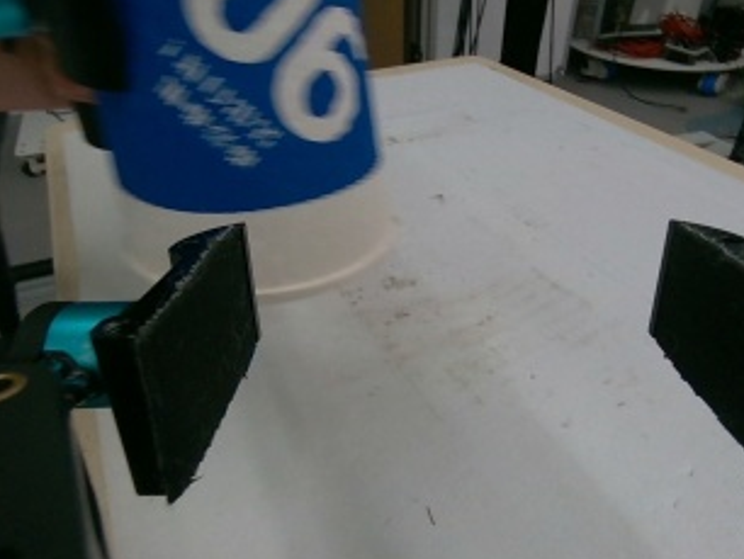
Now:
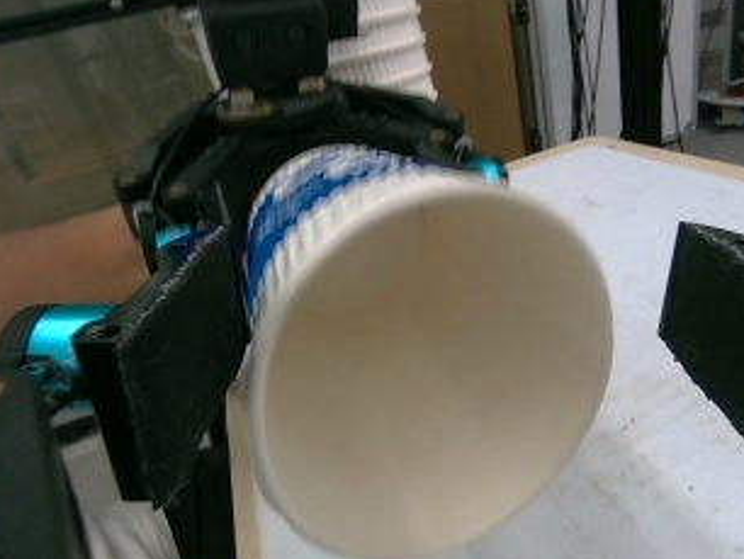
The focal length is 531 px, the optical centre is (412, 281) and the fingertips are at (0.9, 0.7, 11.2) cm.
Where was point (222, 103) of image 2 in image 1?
out of view
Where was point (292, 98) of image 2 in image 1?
out of view
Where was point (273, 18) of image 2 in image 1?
out of view
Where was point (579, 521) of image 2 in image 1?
[433, 403]
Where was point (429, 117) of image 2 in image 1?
out of view
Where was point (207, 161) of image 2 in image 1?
out of view
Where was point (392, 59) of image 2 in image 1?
out of view
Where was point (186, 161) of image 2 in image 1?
out of view
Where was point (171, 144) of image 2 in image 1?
out of view
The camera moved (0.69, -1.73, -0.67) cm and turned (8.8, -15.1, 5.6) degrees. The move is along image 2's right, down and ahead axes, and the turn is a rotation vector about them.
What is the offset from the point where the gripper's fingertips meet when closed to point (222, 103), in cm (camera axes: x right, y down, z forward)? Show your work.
Match in image 1: out of view, so can't triangulate
Depth by eye ≈ 19.6 cm
Right of the camera = (x - centre x) * depth / focal length = (222 - 412) * 19.6 / 531 = -7.0 cm
Down from the camera = (y - centre y) * depth / focal length = (103 - 281) * 19.6 / 531 = -6.6 cm
Offset = (right, down, depth) - fingertips = (-7.0, -6.6, 19.6) - (0.9, 0.7, 11.2) = (-7.9, -7.3, 8.4) cm
If I closed now, would that point be between the fingertips? no
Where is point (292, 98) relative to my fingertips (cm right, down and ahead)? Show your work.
Match in image 1: out of view, so can't triangulate
Depth by eye ≈ 19.7 cm
Right of the camera = (x - centre x) * depth / focal length = (292 - 412) * 19.7 / 531 = -4.5 cm
Down from the camera = (y - centre y) * depth / focal length = (98 - 281) * 19.7 / 531 = -6.8 cm
Offset = (right, down, depth) - fingertips = (-4.5, -6.8, 19.7) - (0.9, 0.7, 11.2) = (-5.4, -7.5, 8.5) cm
If I closed now, would that point be between the fingertips? no
